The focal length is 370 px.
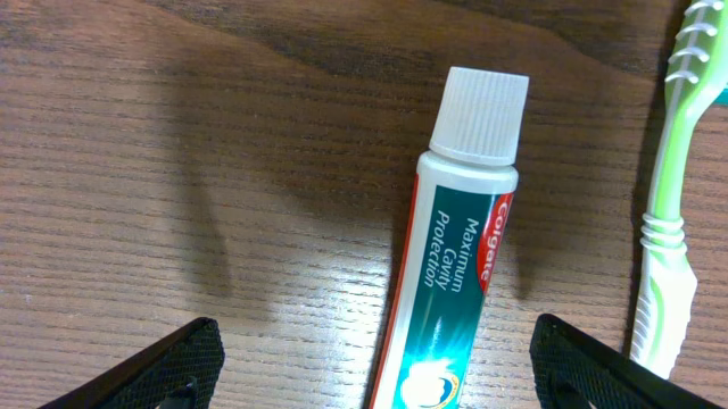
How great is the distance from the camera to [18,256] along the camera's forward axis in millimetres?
103

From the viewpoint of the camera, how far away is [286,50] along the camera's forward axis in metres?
0.086

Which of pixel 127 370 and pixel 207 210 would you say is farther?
pixel 207 210

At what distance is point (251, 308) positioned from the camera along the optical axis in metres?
0.107

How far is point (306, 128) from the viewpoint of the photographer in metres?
0.092

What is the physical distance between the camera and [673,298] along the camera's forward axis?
0.091 meters

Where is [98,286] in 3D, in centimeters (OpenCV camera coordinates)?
(-7.8, 2.4, 10.6)

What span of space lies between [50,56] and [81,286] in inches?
2.47

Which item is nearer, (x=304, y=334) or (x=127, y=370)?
(x=127, y=370)

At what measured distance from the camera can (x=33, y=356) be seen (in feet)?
0.373

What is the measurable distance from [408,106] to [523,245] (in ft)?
0.161

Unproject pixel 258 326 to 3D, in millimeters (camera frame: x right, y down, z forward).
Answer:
(-32, 36, 109)

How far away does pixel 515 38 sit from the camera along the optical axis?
0.278 feet

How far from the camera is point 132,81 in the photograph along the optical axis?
0.089 metres

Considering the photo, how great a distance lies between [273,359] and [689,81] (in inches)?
5.03

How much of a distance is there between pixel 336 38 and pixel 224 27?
1.02 inches

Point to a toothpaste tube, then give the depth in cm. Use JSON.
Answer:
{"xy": [449, 261], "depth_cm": 7.8}
